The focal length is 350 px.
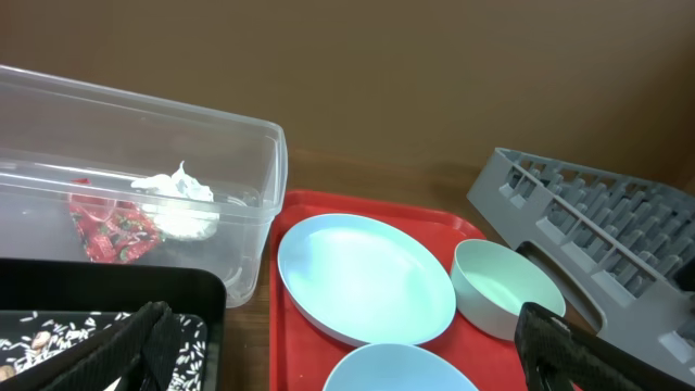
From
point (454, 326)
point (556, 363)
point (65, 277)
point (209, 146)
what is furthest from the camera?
point (209, 146)

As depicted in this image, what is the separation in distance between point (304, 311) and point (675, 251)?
665 millimetres

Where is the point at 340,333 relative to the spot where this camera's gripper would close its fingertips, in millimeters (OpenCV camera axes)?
(-5, 78, 191)

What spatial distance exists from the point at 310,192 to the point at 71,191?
0.911 feet

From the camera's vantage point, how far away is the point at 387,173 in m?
0.633

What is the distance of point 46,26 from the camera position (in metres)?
0.466

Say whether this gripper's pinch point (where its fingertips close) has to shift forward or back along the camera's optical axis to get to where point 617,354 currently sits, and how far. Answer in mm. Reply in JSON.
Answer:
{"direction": "back", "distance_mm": 31}

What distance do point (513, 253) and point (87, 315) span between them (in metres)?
0.415

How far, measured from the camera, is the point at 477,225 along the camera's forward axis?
1.833 ft

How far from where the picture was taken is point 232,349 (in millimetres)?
265

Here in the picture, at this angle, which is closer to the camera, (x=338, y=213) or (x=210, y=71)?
(x=338, y=213)

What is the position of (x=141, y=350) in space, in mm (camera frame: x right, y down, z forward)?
(-47, 35, 79)

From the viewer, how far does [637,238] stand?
1.851 feet

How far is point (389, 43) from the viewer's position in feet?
1.829

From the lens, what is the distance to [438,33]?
562 mm

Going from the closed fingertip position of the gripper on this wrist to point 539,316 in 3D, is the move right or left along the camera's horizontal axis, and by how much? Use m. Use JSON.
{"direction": "right", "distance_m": 0.047}

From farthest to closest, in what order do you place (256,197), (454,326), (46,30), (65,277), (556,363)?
(46,30) → (256,197) → (454,326) → (65,277) → (556,363)

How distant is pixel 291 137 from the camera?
610 mm

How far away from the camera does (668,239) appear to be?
1.942 feet

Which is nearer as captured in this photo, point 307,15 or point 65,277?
point 65,277

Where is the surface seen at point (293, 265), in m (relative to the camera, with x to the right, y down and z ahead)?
(-0.055, 0.070, 0.355)

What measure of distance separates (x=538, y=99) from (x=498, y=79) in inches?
3.90

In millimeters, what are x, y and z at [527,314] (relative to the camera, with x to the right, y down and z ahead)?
(46, 30, 90)

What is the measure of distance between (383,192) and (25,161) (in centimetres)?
44.4

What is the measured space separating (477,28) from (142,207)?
559mm

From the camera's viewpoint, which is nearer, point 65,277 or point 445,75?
point 65,277

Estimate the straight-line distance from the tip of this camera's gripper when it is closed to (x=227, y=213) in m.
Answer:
0.168
